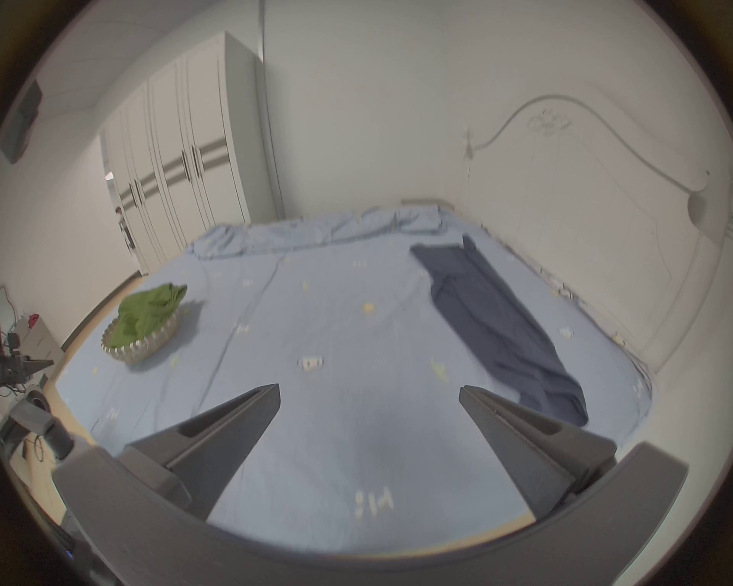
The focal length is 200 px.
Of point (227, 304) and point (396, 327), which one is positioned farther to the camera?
point (227, 304)

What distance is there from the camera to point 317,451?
0.731ft

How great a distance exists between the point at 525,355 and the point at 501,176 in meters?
0.90

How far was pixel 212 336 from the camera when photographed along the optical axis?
413 millimetres

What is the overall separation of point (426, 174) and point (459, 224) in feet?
2.93

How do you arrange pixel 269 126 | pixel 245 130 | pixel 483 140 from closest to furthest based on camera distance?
pixel 483 140 → pixel 245 130 → pixel 269 126

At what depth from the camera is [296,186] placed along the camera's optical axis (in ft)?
5.33

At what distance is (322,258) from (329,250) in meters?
0.08

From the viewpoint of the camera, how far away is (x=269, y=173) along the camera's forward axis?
1.53 metres

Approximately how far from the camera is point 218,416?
50 mm

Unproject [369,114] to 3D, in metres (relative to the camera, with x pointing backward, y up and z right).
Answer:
(-1.290, 1.476, 0.035)

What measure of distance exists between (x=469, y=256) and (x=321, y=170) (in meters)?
1.51

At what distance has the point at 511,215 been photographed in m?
0.75

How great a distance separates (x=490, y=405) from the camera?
0.07 meters

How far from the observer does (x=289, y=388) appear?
1.011ft

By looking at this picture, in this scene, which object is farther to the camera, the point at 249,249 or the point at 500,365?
the point at 249,249

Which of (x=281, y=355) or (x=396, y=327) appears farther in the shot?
(x=396, y=327)

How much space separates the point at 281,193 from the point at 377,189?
89.8cm

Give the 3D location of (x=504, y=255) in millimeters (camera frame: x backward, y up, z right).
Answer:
(-709, 154, 577)

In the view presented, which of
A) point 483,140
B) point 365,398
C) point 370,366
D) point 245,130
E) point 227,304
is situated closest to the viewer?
point 365,398

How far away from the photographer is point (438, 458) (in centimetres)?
20.5

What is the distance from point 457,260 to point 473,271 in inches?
3.07

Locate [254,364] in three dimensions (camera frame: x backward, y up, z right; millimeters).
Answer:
(-351, -143, -224)
